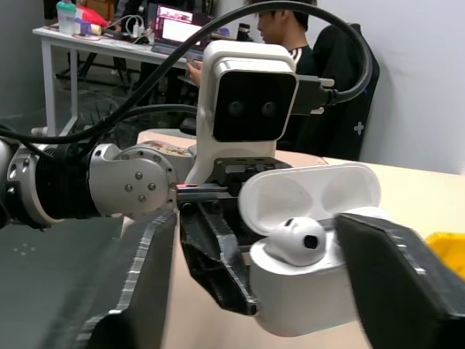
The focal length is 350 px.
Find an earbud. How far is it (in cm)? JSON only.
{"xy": [296, 242], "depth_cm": 10.0}
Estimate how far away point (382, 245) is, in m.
0.079
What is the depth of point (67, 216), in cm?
27.1
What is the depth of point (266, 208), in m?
0.114
